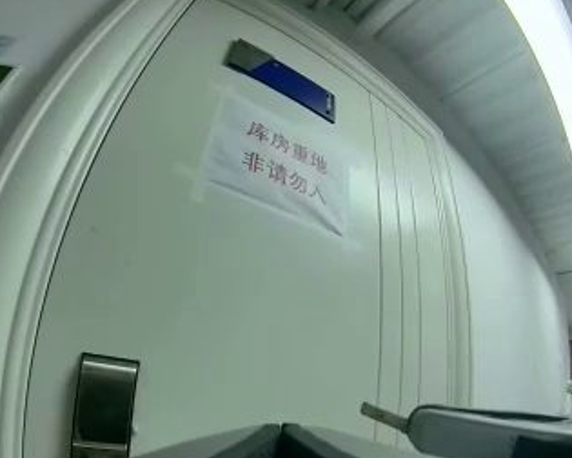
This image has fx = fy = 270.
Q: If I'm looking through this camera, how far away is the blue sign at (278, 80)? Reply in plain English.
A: The blue sign at (278, 80) lies at roughly 24.5 inches from the camera.
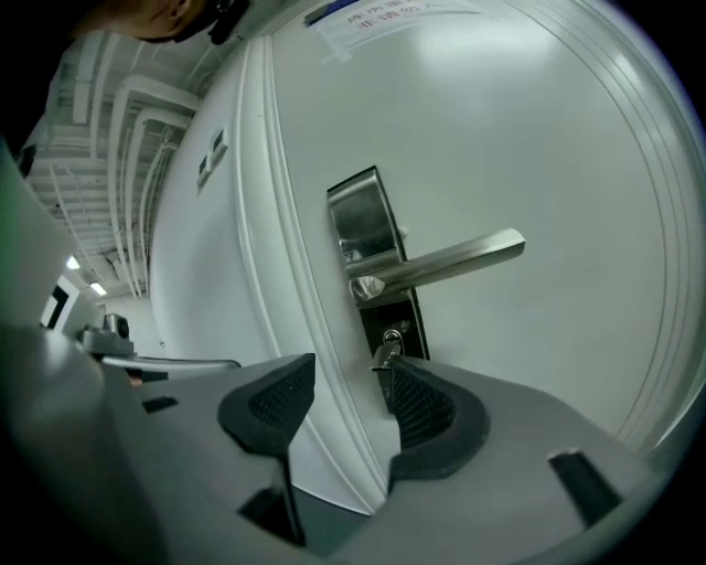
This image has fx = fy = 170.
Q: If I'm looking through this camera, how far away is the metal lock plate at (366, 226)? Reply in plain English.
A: The metal lock plate at (366, 226) lies at roughly 7.0 inches from the camera.
